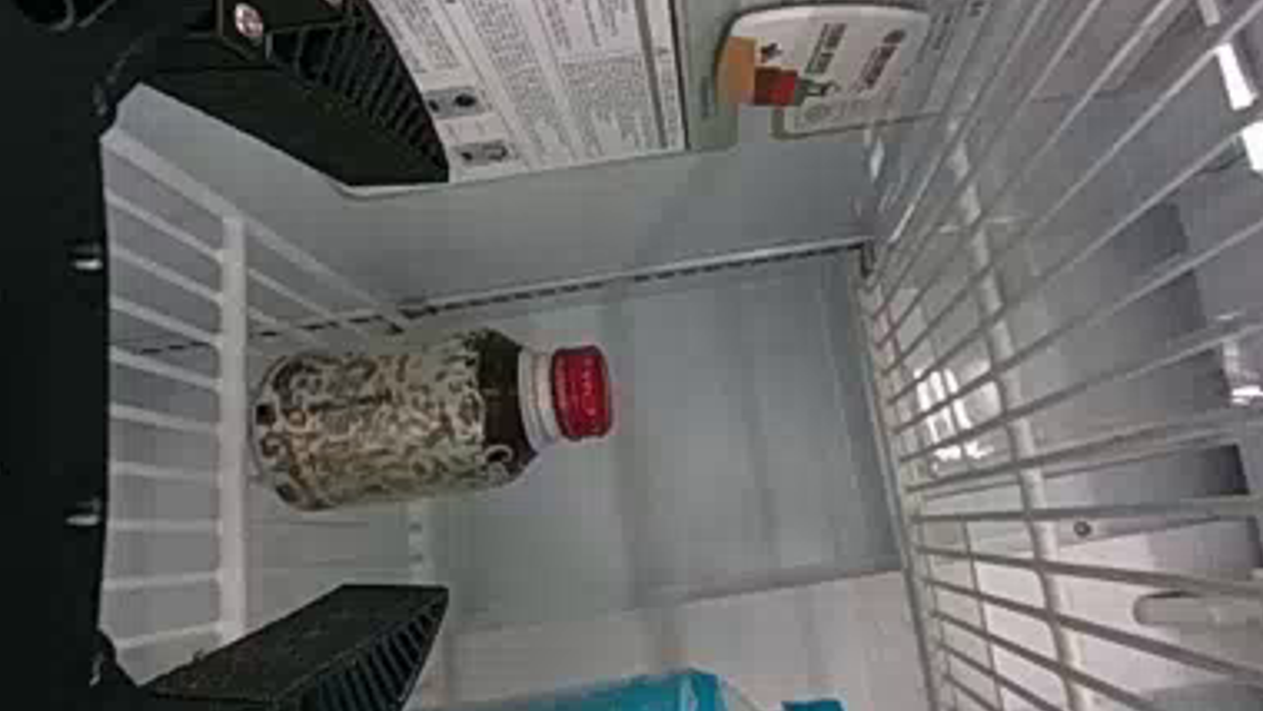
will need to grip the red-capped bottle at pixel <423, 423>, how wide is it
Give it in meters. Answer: 0.055 m
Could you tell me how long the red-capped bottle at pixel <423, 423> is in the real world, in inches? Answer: 5.1 in
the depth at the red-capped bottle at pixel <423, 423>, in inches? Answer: 10.4 in
